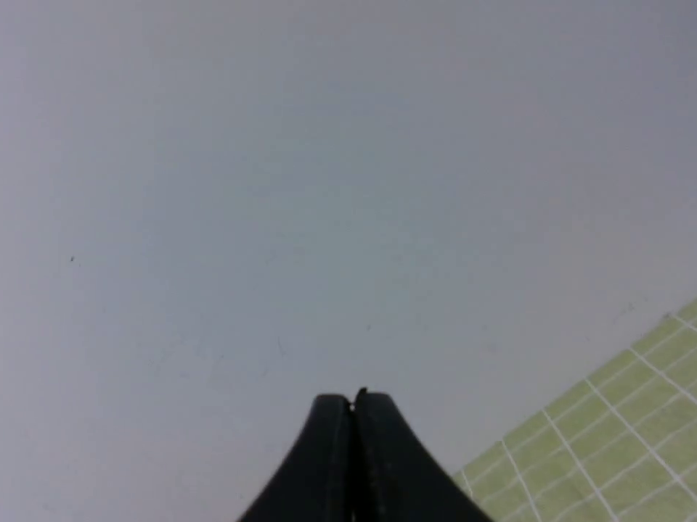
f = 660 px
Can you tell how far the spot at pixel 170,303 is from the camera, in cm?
62.0 centimetres
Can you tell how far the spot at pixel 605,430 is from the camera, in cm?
53.2 centimetres
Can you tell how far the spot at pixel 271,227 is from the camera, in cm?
60.1 centimetres
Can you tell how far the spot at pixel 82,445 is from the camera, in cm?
65.7 centimetres
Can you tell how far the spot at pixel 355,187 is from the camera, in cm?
59.1 centimetres
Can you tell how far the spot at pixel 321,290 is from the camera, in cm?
61.4 centimetres
